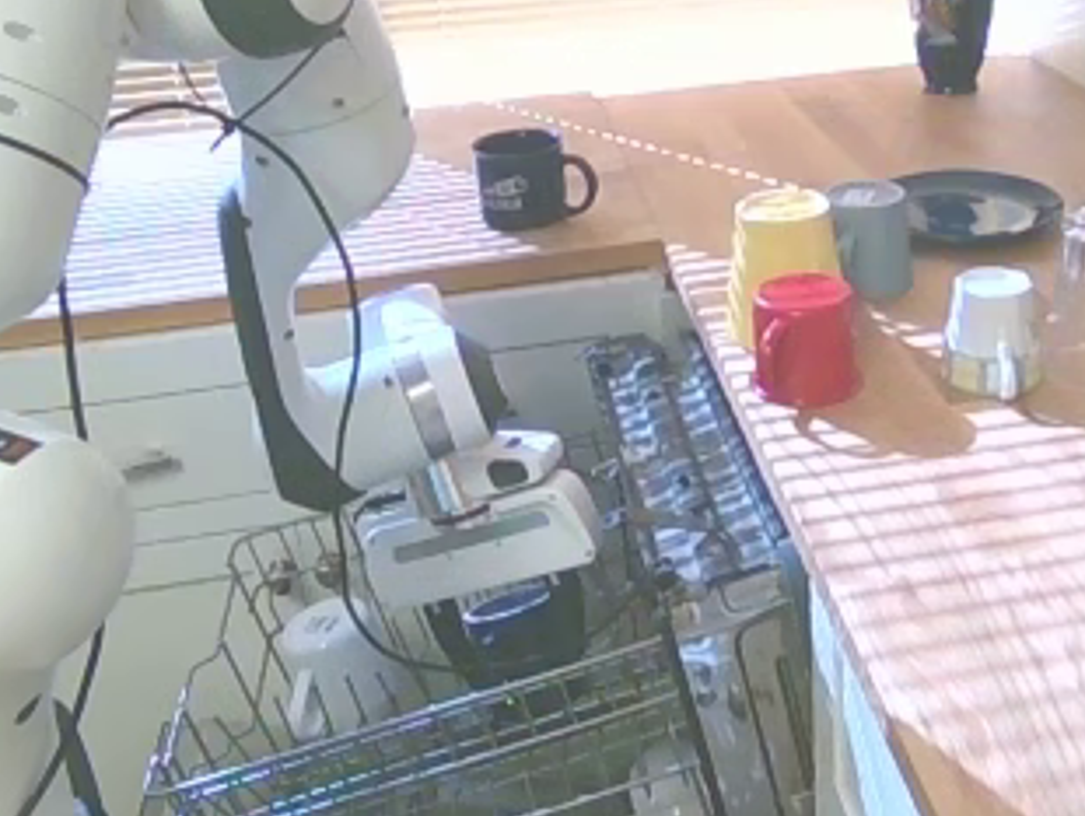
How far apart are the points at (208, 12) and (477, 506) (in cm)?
52.0
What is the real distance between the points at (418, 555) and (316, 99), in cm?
44.7
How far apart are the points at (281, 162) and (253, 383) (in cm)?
17.3
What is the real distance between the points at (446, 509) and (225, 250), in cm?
31.0
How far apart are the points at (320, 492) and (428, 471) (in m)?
0.120
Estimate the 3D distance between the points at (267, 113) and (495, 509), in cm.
40.4
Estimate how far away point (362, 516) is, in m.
1.142
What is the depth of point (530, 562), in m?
1.105
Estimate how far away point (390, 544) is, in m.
1.129
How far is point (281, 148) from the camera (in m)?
0.842
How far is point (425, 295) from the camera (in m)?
1.072
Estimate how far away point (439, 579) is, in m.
1.125
